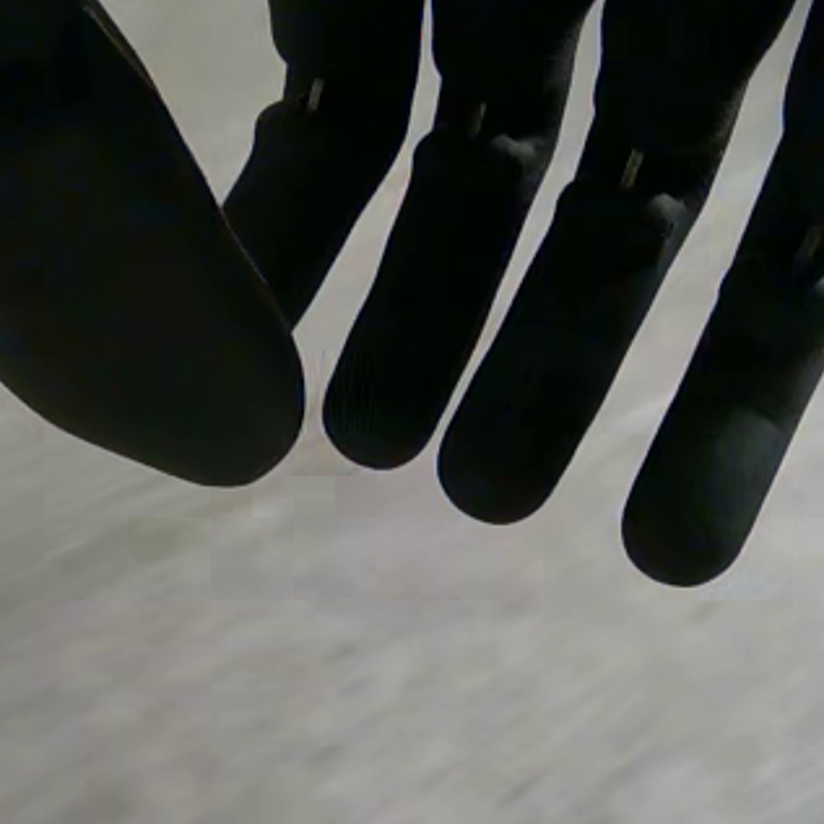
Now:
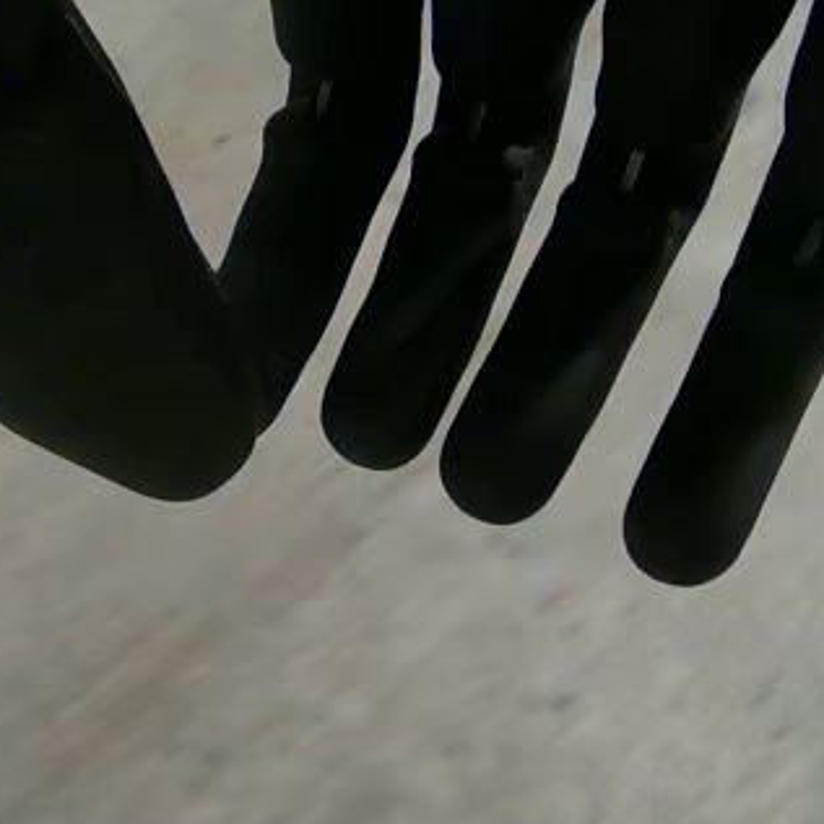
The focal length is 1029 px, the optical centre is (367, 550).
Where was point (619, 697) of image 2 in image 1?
[378, 763]
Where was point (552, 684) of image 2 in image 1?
[318, 734]
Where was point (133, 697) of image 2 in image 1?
out of view
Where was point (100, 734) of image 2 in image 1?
out of view
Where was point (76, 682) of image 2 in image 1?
out of view
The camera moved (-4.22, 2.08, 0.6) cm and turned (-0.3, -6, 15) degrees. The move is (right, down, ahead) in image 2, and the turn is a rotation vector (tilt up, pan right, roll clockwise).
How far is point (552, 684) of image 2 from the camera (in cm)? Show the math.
Match in image 1: (318, 734)
Lens distortion: small
With the camera's turn undone = (318, 734) rotated by (0.3, 6, -15) degrees = (473, 721)
Disparity in x = 473 - 552 = -79 px
Pixels from centre = 473 - 367 = 106 px
Depth = (focal length * move right - pixels from centre * move ahead) / disparity = (1029 * (-4.22) - 106 * 0.6) / (-79) = (-4342.38 - 63.6) / (-79) = -4405.98 / (-79) = 55.8 cm
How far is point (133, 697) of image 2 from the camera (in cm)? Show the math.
Match in image 1: out of view, so can't triangulate
Estimated depth: about 54.8 cm
